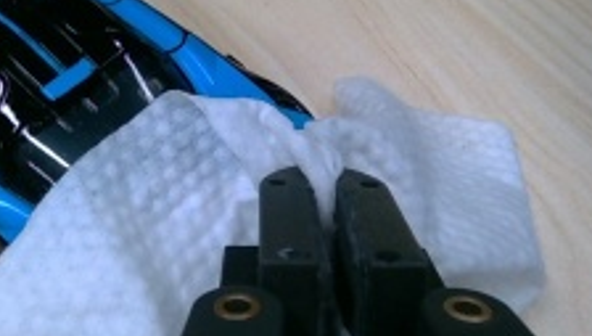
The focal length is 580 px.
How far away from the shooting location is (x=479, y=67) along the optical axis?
0.162m

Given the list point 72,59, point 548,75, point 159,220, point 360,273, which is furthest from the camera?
point 548,75

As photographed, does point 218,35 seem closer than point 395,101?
No

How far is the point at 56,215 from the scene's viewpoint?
92mm

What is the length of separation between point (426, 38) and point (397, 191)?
7.7 cm

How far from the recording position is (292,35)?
6.59 inches

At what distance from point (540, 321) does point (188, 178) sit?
7.7 cm

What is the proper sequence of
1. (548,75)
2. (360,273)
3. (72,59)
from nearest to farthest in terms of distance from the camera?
1. (360,273)
2. (72,59)
3. (548,75)

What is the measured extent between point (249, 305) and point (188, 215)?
0.096ft

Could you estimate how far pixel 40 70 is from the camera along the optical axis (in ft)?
0.412

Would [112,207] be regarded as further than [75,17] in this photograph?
No

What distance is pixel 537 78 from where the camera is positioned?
0.160 metres

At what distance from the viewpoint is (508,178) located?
12.4 cm

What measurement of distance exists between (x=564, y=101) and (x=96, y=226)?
0.409ft

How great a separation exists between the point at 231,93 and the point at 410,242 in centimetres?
5.9

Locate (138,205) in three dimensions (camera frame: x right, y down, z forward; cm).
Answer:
(-2.6, 0.6, 9.4)

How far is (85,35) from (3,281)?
0.212ft

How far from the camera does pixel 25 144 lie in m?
0.119

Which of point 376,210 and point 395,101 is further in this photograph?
point 395,101

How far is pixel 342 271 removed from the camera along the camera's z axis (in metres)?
0.083

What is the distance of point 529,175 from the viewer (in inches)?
5.65

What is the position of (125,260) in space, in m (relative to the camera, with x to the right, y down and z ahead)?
(-0.028, 0.015, 0.091)

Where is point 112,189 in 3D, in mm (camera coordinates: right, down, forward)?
(-31, 4, 94)
